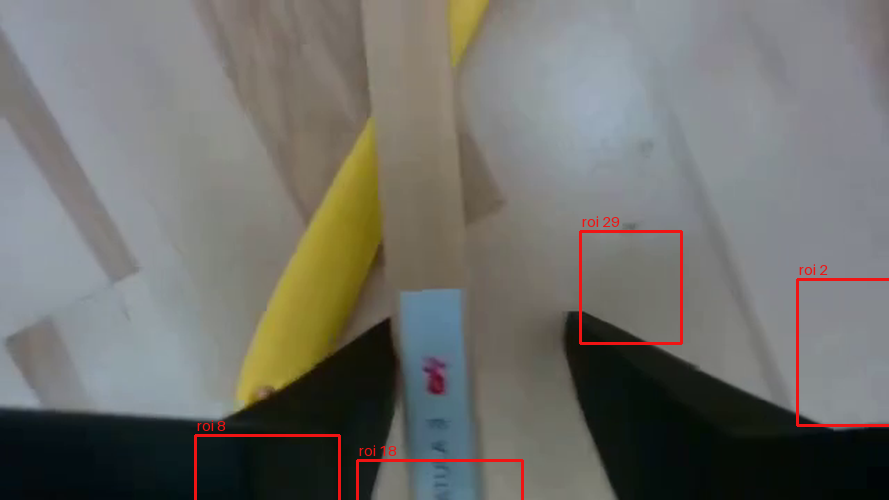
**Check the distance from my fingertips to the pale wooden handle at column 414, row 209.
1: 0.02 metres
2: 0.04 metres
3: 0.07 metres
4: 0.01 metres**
2

